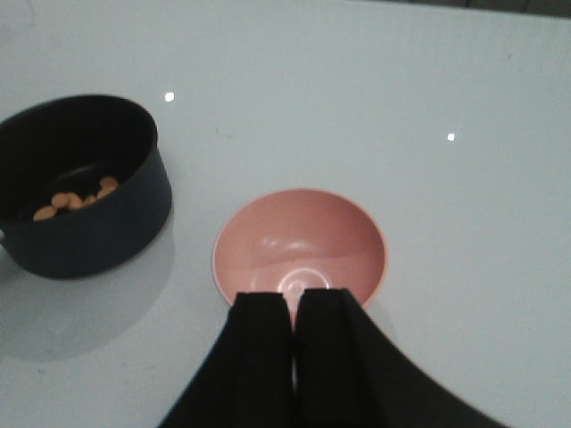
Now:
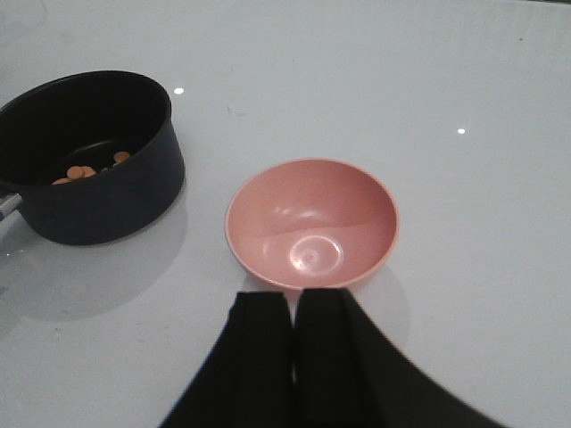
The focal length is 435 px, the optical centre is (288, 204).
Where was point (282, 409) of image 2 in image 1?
on the gripper
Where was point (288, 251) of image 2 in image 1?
[276, 284]
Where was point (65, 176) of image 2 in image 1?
[50, 203]
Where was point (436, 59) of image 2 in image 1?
[424, 78]
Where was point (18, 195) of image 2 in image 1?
[1, 231]
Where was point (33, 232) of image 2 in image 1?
[16, 265]
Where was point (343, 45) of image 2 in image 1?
[331, 64]
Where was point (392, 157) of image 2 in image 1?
[381, 182]
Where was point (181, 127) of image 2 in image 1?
[167, 146]
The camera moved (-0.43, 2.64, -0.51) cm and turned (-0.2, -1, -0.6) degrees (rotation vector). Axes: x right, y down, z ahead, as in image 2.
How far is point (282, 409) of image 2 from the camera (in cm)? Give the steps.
In image 1: it moves with the camera, so can't triangulate
Depth ~ 7.2 cm
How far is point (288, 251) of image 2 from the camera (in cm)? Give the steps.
In image 1: (276, 284)
Lens distortion: small
Corrected for the turn = (276, 284) rotated by (0.2, 1, 0.6) degrees = (283, 282)
Shift in y = 282 - 251 = 31 px
Pixels from centre = 282 - 204 = 78 px
Depth = (focal length * move down - pixels from centre * move ahead) / shift = (435 * 2.64 - 78 * (-0.51)) / 31 = (1148.4 - (-39.78)) / 31 = 1188.18 / 31 = 38.3 cm
